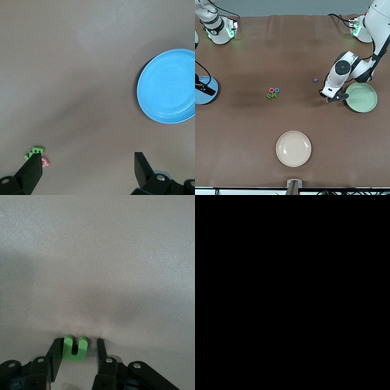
- Checking: how far is the point at 101,264 from my camera right now?
A. 15 cm
B. 27 cm
- A.
- The point at 177,278 closer than 35 cm to the lens?
A. No
B. Yes
- B.
- Under 32 cm from the camera, the small green n-shaped letter at pixel 81,352?
A. Yes
B. No
- A.
- what is distance of the point at 122,331 to the camera
A. 16 cm
B. 7 cm
- A.
- What depth does the camera see the point at 162,246 at?
A. 9 cm
B. 15 cm
- B.
- Estimate the camera's range to the point at 138,249.
A. 31 cm
B. 15 cm
- B.
